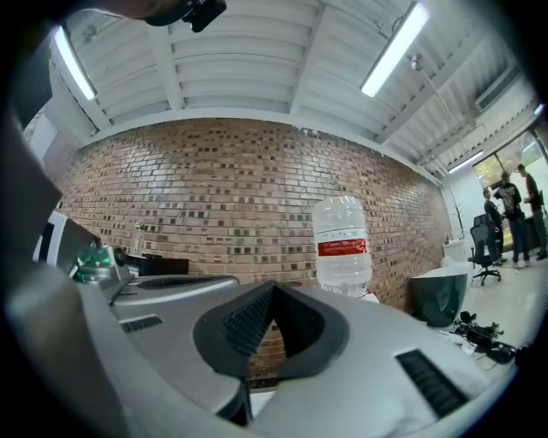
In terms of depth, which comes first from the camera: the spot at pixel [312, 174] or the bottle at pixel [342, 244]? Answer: That's the bottle at pixel [342, 244].
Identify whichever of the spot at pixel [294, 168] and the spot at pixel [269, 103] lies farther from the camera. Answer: The spot at pixel [269, 103] lies farther out.
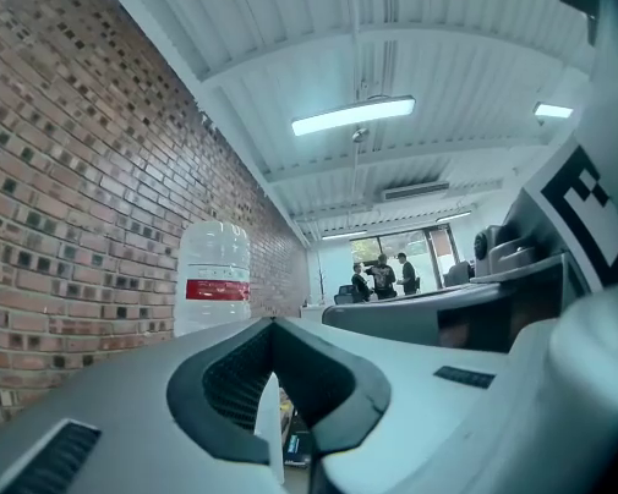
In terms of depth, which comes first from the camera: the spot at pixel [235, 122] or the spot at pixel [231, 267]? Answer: That's the spot at pixel [231, 267].
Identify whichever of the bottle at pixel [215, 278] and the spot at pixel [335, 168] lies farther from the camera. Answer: The spot at pixel [335, 168] lies farther out.
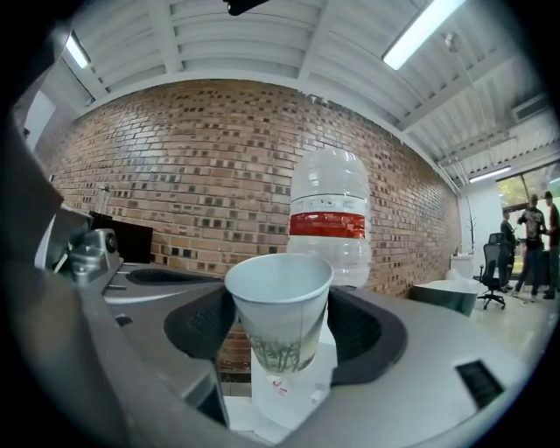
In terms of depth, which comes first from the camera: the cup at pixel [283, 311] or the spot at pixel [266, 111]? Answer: That's the cup at pixel [283, 311].
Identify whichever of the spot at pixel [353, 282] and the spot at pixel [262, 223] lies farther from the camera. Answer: The spot at pixel [262, 223] lies farther out.
